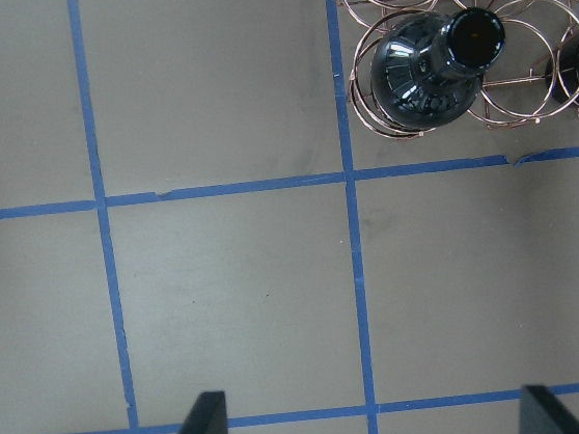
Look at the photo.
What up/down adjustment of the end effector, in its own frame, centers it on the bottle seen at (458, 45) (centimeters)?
Go 13.2 centimeters up.
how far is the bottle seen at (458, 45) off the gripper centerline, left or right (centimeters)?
My estimate is 4.3 centimeters right.
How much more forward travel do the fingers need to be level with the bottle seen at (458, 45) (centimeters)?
The bottle seen at (458, 45) is 6.5 centimeters ahead.
